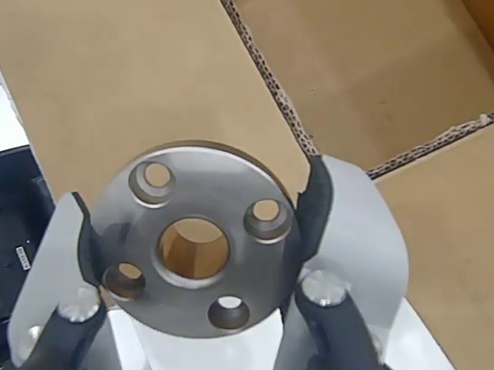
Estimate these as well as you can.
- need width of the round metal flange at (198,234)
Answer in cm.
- ~5.2 centimeters
